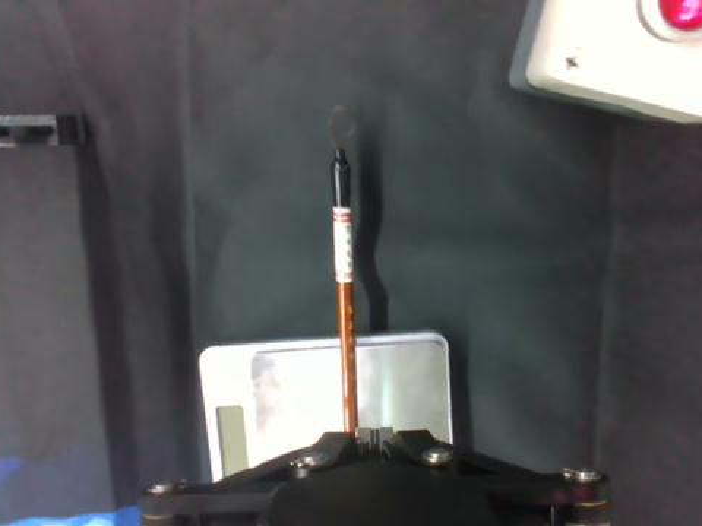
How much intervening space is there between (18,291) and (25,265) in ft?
0.05

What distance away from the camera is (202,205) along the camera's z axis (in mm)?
337

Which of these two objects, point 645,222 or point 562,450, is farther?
point 562,450

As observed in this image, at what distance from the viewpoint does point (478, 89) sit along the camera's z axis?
1.057ft

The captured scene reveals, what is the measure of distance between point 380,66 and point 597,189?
125mm

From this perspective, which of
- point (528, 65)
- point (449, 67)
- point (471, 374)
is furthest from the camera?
point (471, 374)

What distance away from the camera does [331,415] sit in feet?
1.13

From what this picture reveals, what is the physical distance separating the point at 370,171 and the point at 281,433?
14.3 centimetres

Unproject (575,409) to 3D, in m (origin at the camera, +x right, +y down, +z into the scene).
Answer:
(0.122, 0.080, 0.354)

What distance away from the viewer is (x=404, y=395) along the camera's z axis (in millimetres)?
343

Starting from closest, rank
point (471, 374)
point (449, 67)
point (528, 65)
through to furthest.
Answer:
1. point (528, 65)
2. point (449, 67)
3. point (471, 374)

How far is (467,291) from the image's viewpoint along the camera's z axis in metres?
0.34

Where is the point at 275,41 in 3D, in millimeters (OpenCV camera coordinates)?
(-36, -107, 321)

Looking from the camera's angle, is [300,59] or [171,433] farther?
[171,433]

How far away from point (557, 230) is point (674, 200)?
0.06 meters

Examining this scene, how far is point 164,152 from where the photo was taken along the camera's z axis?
13.09 inches

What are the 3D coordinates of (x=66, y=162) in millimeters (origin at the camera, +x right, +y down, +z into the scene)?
(-140, -49, 335)

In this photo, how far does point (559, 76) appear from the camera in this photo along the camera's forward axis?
0.24 metres

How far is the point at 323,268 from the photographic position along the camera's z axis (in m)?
0.34

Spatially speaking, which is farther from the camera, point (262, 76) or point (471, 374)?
point (471, 374)

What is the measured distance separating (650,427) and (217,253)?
0.25m

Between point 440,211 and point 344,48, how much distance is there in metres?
0.09

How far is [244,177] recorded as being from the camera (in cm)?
33.4
